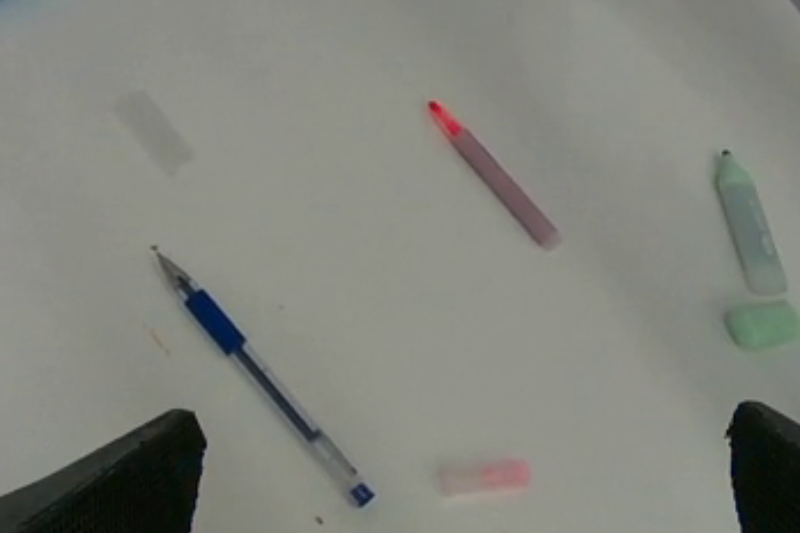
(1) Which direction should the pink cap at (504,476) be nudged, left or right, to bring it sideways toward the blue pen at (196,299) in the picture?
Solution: left
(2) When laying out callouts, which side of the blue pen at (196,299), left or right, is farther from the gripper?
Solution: left
